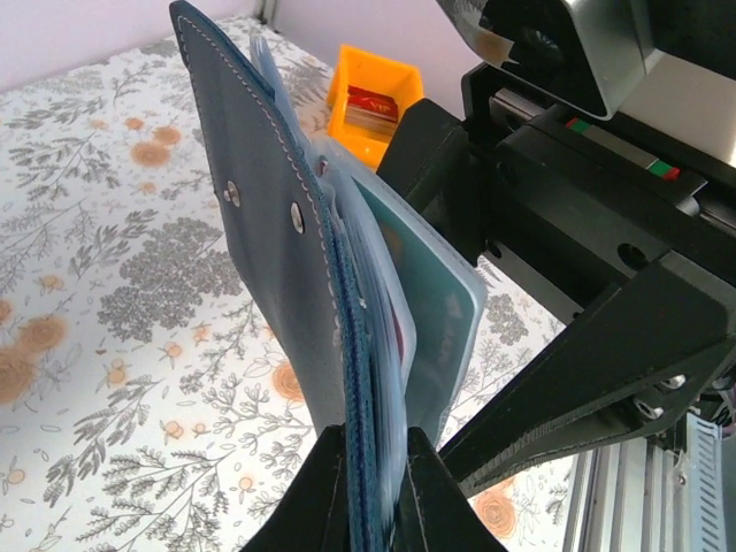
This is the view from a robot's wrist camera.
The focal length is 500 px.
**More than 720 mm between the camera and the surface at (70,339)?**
no

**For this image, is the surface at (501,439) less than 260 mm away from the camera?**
yes

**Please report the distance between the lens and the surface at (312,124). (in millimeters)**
approx. 680 mm

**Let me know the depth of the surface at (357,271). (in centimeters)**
approx. 8.1 cm

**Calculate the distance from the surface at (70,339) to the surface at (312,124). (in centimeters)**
approx. 41.9 cm

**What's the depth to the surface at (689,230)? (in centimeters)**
approx. 10.4 cm

